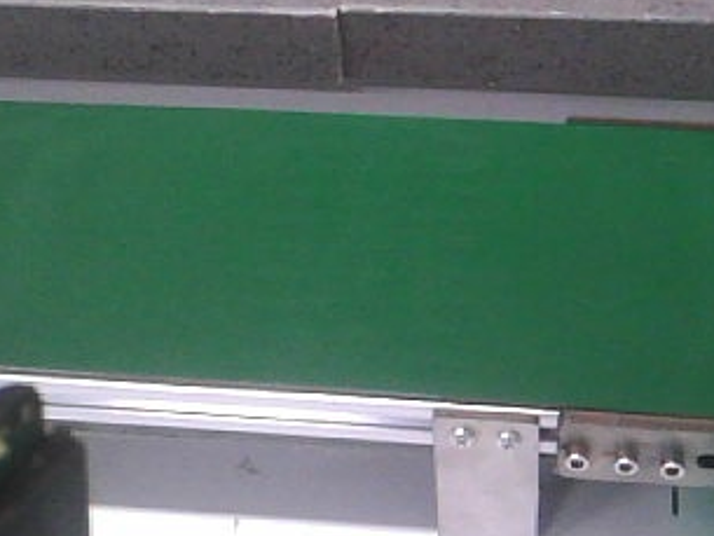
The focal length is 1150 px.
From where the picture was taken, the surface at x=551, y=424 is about 14.4in away.
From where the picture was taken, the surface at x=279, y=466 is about 17.5in away.
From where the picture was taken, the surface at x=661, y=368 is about 14.6in away.
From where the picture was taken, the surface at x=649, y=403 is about 14.3in away.
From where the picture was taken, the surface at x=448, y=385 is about 14.7in away.
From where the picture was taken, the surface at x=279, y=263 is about 16.5in away.
